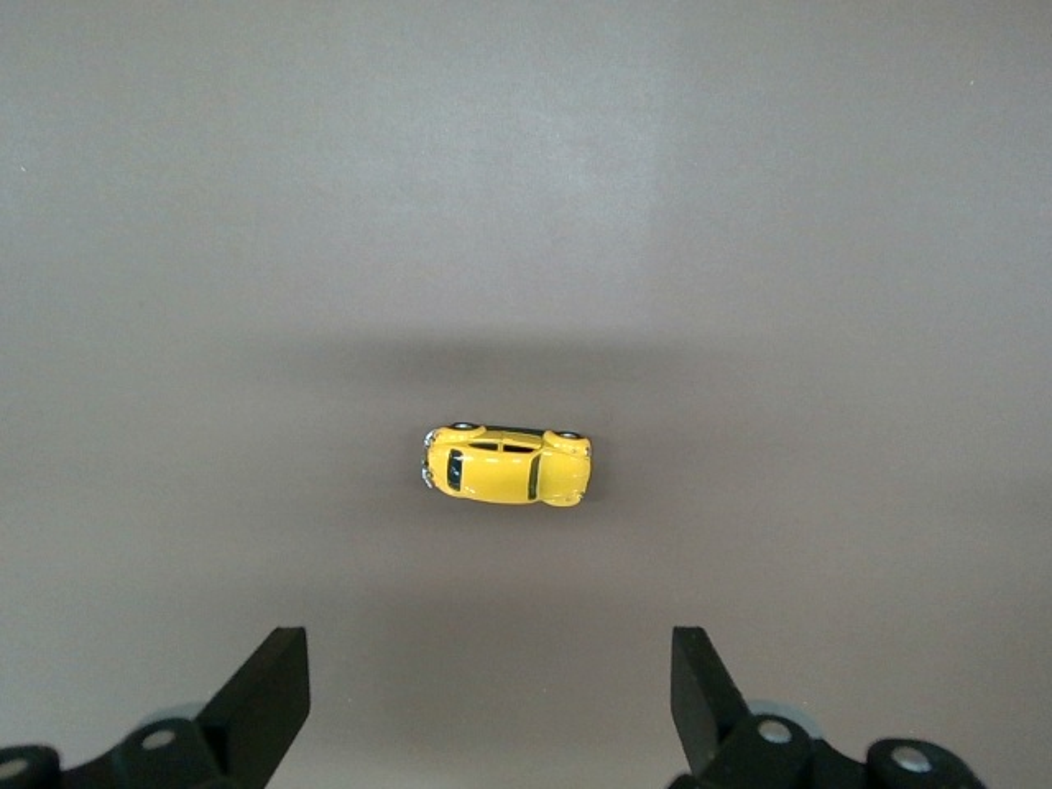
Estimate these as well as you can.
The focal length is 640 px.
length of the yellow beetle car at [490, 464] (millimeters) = 108
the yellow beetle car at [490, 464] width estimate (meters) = 0.048
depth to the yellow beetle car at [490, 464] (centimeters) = 39.0
